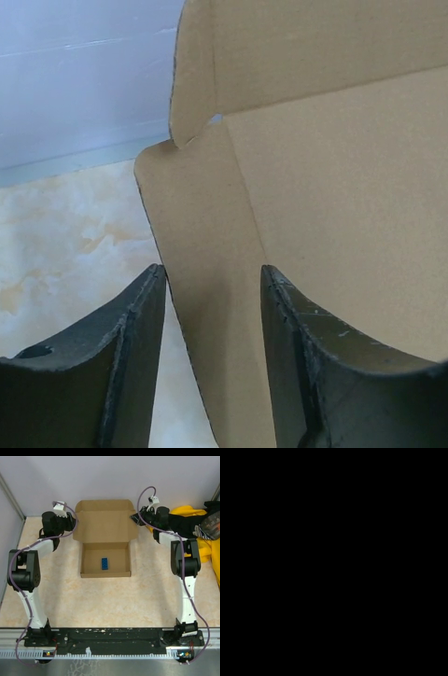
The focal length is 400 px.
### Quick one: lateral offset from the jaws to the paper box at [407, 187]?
Right 10.3 cm

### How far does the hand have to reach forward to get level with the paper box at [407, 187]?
7.0 cm

